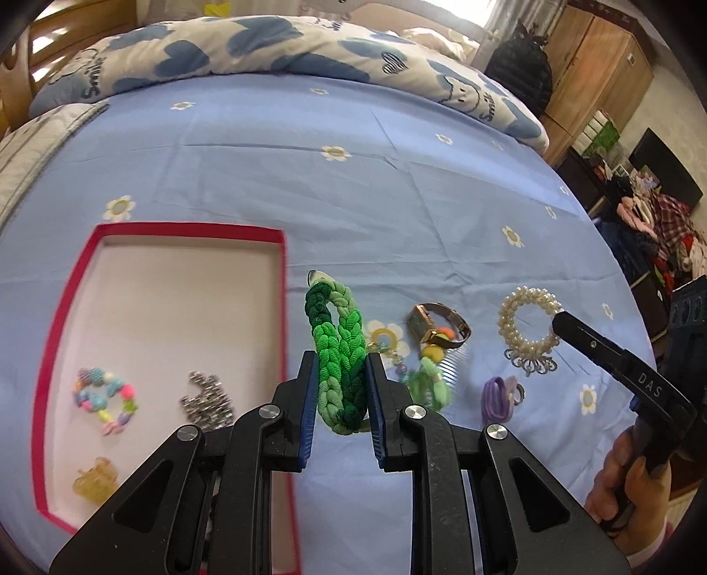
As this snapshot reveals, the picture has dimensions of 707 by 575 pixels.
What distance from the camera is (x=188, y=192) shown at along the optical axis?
275 millimetres

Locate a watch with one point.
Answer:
(435, 324)

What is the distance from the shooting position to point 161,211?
25.2cm

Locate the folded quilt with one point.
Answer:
(221, 48)

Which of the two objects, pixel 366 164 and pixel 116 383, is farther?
pixel 366 164

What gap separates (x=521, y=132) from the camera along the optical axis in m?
0.796

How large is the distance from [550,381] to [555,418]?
0.163 feet

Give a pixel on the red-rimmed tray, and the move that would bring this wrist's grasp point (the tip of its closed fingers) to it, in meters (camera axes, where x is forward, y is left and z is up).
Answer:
(185,232), offset (0.100, 0.152, 0.092)

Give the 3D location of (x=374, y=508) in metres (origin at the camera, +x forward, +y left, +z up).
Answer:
(0.153, -0.025, -0.160)

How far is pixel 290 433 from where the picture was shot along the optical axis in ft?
0.241

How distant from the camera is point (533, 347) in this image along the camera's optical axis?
17.7 centimetres

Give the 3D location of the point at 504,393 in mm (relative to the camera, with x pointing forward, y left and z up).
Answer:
(215, -157, -98)

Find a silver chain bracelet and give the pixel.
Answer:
(206, 400)

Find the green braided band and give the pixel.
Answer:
[338,353]

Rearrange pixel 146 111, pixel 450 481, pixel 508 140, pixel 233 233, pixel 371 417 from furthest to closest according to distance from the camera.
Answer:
pixel 508 140
pixel 146 111
pixel 233 233
pixel 371 417
pixel 450 481

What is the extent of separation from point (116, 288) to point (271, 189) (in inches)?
8.28

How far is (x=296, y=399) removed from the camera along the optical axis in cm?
8.7

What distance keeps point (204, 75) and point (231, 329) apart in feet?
2.393

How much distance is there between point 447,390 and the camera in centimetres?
19.3

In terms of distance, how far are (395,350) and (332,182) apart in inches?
9.15

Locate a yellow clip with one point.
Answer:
(95, 484)

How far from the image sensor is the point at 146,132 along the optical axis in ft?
1.052

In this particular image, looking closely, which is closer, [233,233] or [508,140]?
[233,233]
